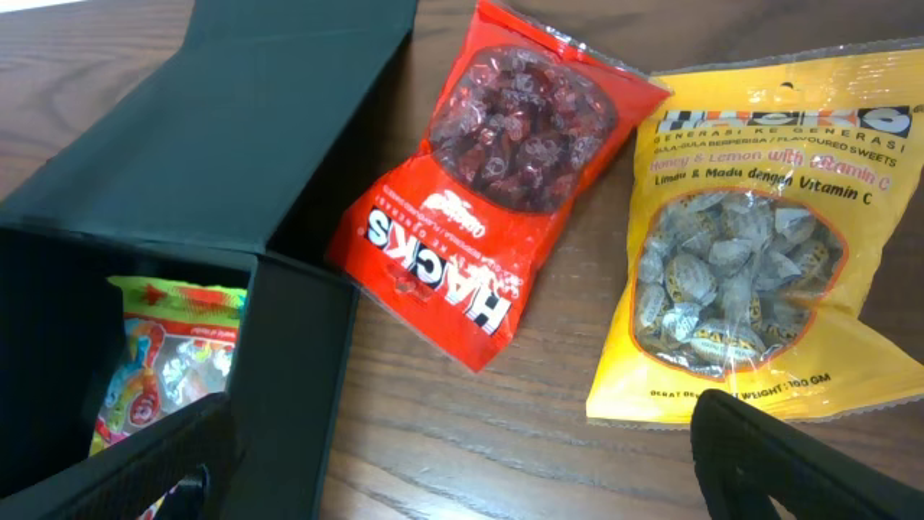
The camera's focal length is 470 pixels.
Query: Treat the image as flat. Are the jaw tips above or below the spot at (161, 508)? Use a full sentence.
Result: The jaw tips appear above the spot at (161, 508) in the image.
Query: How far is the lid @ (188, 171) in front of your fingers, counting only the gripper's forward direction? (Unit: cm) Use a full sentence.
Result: Only counting the approach direction, the lid @ (188, 171) is forward of the fingertip plane by 16.7 centimetres.
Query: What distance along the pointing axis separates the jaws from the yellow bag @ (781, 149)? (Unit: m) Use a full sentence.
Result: Counting only the direction the gripper points, the yellow bag @ (781, 149) is ahead of the jaw tips by 0.116 metres.
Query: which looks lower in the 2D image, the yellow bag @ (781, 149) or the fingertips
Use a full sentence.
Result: In the 2D image, the fingertips appear lower than the yellow bag @ (781, 149).
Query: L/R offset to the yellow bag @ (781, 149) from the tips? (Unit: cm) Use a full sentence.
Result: The lateral move that lines the hand up with the yellow bag @ (781, 149) is 12.9 centimetres to the right.
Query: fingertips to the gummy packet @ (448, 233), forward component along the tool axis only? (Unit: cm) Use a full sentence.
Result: The forward offset of the gummy packet @ (448, 233) from the gripper's fingertips along the tool axis is 13.7 centimetres.
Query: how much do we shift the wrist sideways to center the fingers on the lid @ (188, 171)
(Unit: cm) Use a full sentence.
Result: The side offset from the fingertips to the lid @ (188, 171) works out to 14.2 centimetres to the left.
